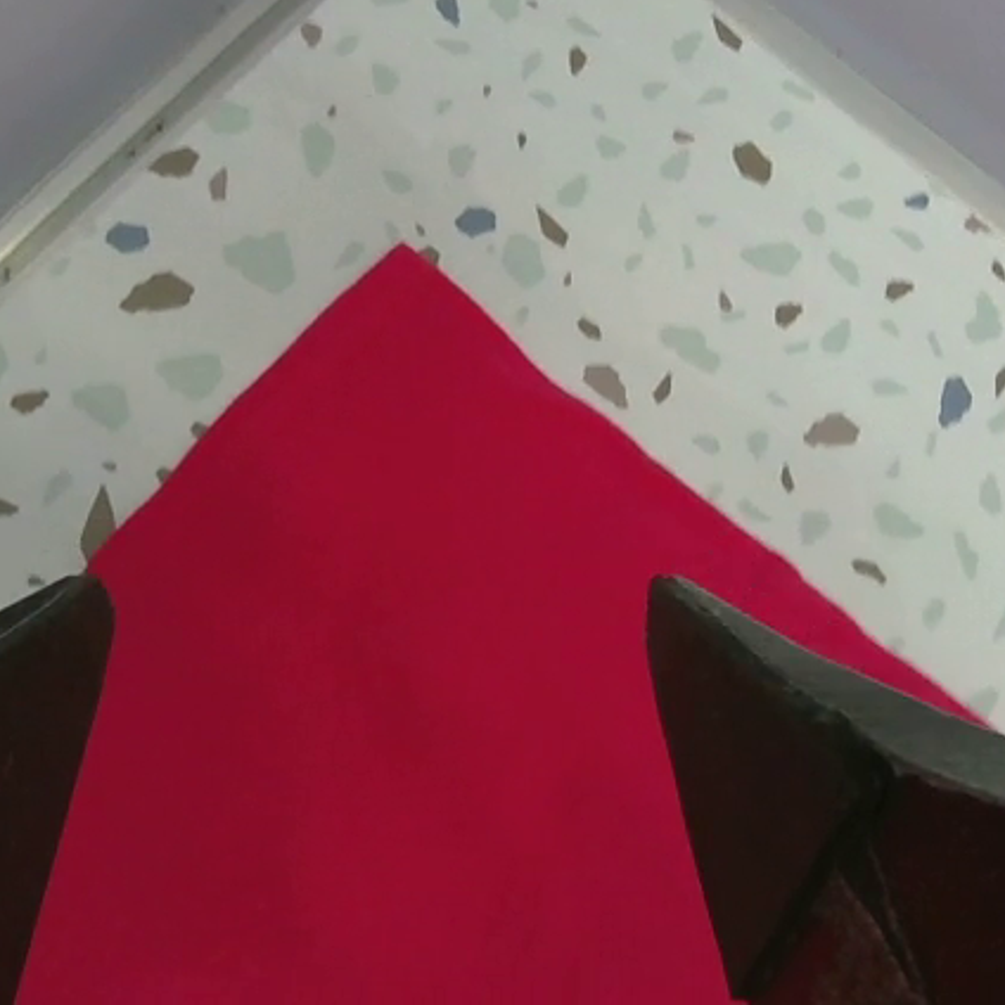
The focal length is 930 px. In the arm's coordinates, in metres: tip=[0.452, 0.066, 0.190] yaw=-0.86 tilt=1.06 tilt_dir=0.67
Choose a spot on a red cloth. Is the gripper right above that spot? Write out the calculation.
Red cloth: at (375, 778)
Going straight down, the gripper lands at: (357, 622)
Gap right in the image ~ 0.007 m
Gap up in the image ~ -0.052 m
Image right, in the arm's axes = (cos(yaw), sin(yaw)) = (cos(-0.86), sin(-0.86)) = (0.652, -0.758)
Image up, in the arm's axes = (-sin(yaw), cos(yaw)) = (0.758, 0.652)
Move = gap right * image right + gap up * image up = 0.007 * (0.652, -0.758) + (-0.052) * (0.758, 0.652) = (-0.035, -0.039) m
Goal = tip + move = (0.452, 0.066) + (-0.035, -0.039) = (0.417, 0.027) m
Length of the move = sqrt((-0.035)**2 + (-0.039)**2) = 0.052 m
Lined up (within 0.02 m)? 0.052 >= 0.02, so no
